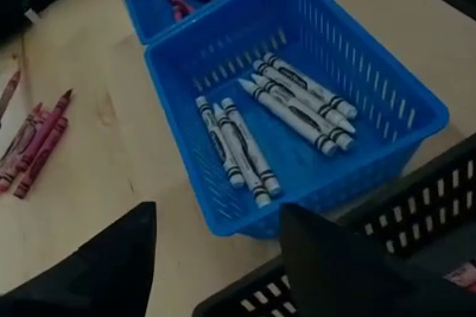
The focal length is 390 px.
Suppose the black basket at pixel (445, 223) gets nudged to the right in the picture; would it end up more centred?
no
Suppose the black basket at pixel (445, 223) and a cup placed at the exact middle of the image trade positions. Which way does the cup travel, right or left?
right
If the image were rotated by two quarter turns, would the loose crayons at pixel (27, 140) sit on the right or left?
right
